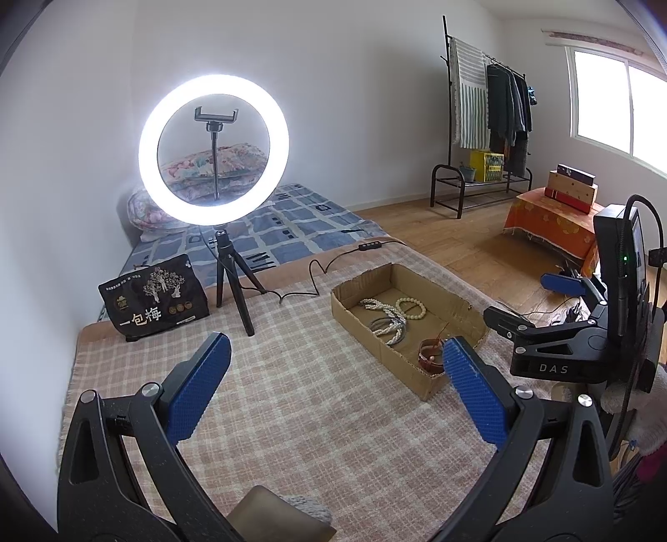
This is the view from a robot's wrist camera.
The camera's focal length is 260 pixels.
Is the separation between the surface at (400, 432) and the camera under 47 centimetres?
yes
